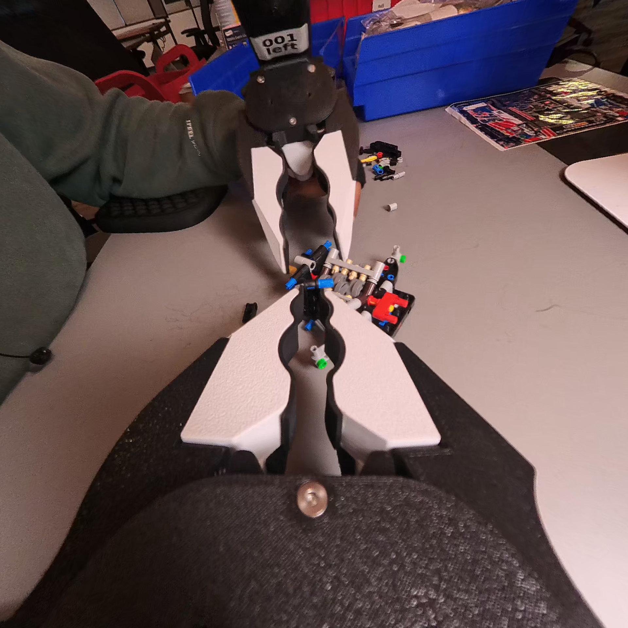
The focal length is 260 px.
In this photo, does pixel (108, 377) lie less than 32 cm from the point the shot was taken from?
yes
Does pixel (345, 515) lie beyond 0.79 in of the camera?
yes
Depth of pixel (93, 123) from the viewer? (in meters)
0.30 m
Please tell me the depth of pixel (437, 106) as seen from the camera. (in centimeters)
43 cm
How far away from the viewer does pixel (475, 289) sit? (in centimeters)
21 cm
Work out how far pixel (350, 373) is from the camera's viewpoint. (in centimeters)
8 cm
